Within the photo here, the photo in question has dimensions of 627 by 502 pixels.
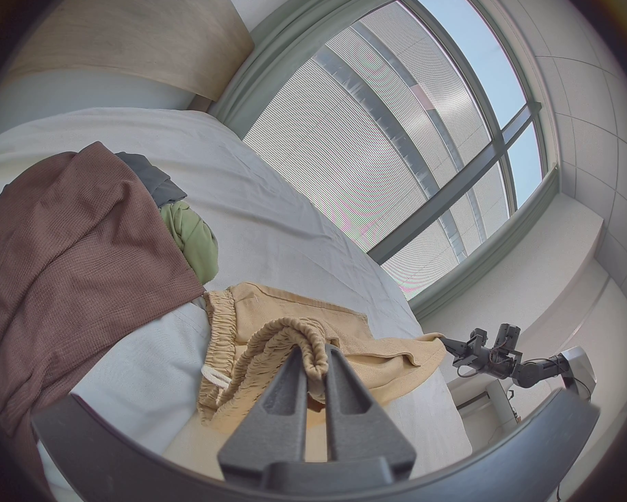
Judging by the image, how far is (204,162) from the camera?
16.46 inches

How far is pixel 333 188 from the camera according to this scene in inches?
47.16

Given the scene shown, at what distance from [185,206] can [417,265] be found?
177.3 cm

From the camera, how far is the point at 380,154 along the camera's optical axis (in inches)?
42.98

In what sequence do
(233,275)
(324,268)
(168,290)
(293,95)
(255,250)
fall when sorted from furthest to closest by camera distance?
(293,95)
(324,268)
(255,250)
(233,275)
(168,290)

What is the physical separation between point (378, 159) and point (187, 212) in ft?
4.07

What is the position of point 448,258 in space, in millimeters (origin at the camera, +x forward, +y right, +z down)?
(1521, 1358, 70)

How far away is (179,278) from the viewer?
0.17 m

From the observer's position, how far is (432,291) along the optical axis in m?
1.58

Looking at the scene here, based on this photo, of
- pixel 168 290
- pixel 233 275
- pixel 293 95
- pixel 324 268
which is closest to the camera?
pixel 168 290

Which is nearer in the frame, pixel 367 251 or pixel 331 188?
pixel 331 188

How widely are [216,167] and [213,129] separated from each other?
1.309 ft

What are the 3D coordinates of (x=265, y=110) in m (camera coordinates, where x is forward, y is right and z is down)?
(0.864, -0.282, -0.830)

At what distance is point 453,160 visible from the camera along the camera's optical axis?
112.9 centimetres

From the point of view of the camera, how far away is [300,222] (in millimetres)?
674

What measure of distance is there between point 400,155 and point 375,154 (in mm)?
200

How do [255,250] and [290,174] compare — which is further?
[290,174]

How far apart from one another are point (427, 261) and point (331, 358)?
1808 mm

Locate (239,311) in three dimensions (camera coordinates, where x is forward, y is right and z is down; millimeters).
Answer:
(189, -85, 69)

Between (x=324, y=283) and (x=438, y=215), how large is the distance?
1.30 meters

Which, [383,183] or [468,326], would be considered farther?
[468,326]

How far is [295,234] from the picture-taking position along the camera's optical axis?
0.56 meters

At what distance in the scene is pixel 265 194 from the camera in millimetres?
598
